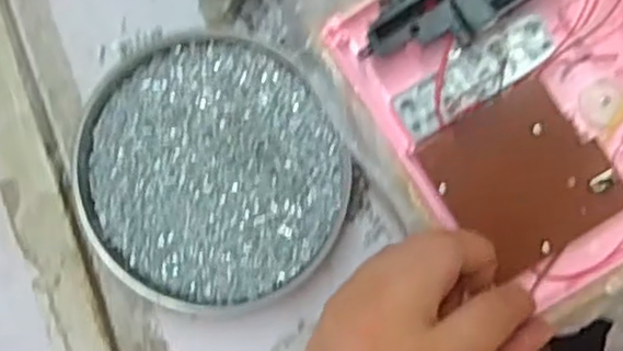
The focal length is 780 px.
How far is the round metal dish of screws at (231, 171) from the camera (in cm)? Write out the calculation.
Endpoints: (201, 31), (201, 313)
True span ≈ 14.0 cm
Span in the image = 313 − 31 = 282 px
Distance from the camera = focal length × true span / span in the image = 780 × 14.0 / 282 = 38.7 cm
